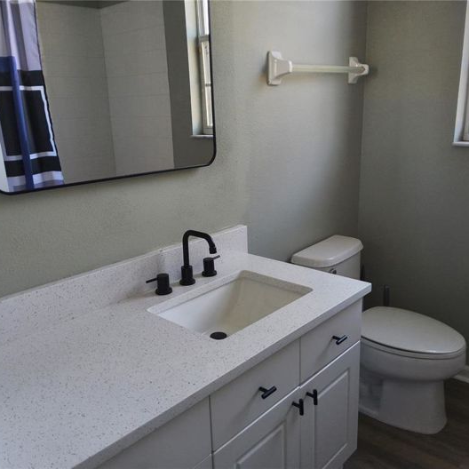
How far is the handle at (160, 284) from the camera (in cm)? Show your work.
Edge pixels: (145, 283), (170, 283)
Actual size ~ 7.7 cm
Size in the image = 170 - 145 = 25 px
Focal length ~ 450 px
Distance from the camera = focal length * actual size / size in the image = 450 * 7.7 / 25 = 138.6 cm
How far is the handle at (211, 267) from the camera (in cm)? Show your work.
Edge pixels: (211, 256), (208, 277)
Actual size ~ 7.7 cm
Size in the image = sqrt((211 - 208)**2 + (277 - 256)**2) = 21 px
Distance from the camera = focal length * actual size / size in the image = 450 * 7.7 / 21 = 165.0 cm
